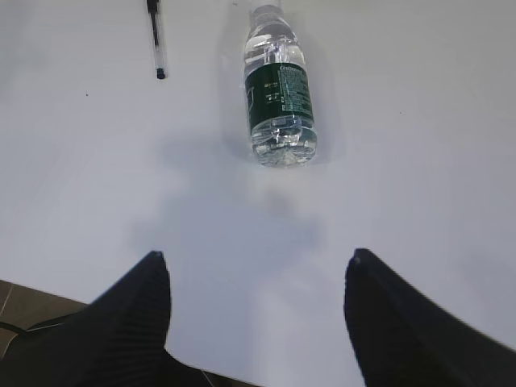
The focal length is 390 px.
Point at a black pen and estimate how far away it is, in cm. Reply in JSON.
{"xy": [158, 52], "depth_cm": 42.7}
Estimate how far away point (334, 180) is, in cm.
38.1
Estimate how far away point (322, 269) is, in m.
0.355
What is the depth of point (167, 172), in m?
0.383
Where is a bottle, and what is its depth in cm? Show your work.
Pixel: (284, 137)
Edge pixels: (245, 86), (306, 78)
Size in pixels = √((306 - 245)² + (86 - 78)²) = 62 px
True size ≈ 5.6 cm
Depth = focal length · true size / size in pixels = 390 · 5.6 / 62 = 35.2 cm
